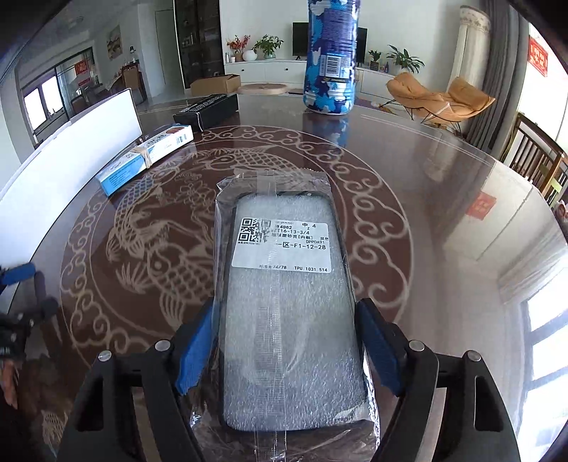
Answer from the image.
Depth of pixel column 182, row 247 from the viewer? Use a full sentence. Measured from the camera, pixel column 182, row 247 is 15.4 centimeters away.
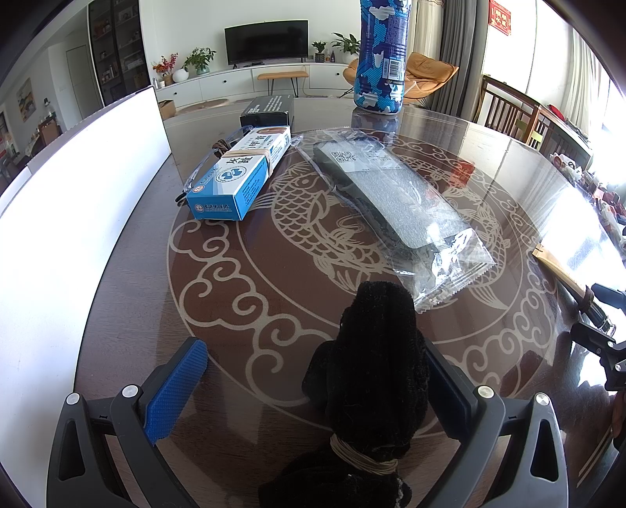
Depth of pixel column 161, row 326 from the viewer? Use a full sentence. Measured from the camera, pixel column 161, row 326 is 12.2 centimeters away.
